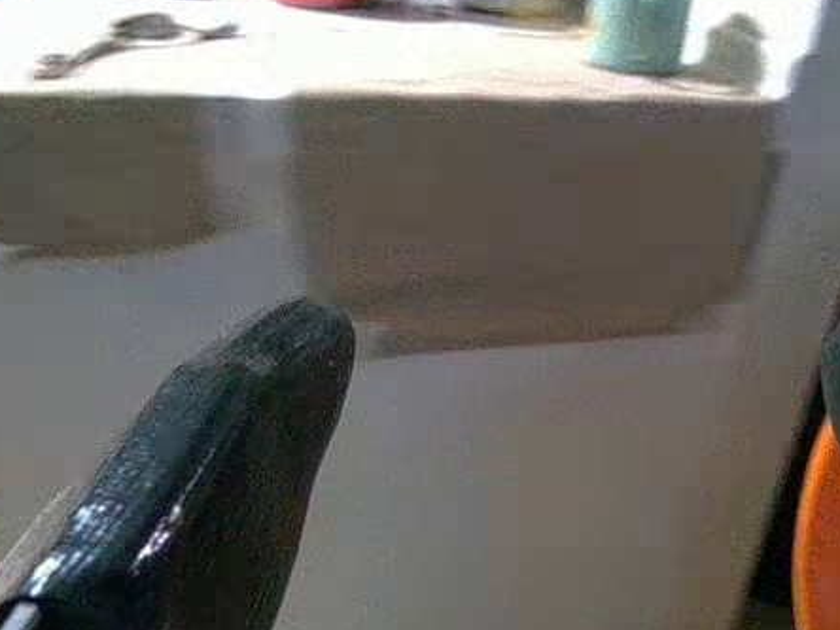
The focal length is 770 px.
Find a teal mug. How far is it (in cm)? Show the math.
Pixel: (638, 0)
Opposite edges: (587, 7), (684, 21)
Span in pixels = √((684 − 587)² + (21 − 7)²) = 98 px
True span ≈ 7.2 cm
Depth = focal length × true span ÷ span in pixels = 770 × 7.2 ÷ 98 = 56.6 cm
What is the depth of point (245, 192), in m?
0.44
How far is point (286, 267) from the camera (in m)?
0.47
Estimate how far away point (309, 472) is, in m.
0.09
